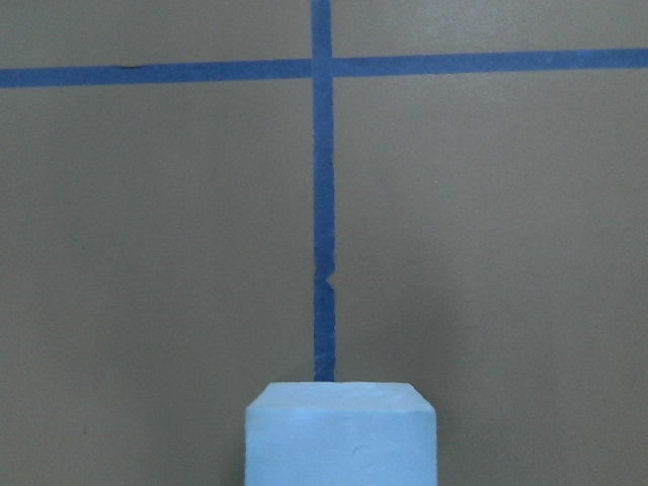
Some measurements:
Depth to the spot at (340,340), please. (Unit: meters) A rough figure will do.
Somewhere near 0.21 m.
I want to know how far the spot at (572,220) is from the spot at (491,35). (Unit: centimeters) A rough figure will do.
About 10 cm, straight-line.
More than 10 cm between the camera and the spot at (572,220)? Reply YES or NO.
YES
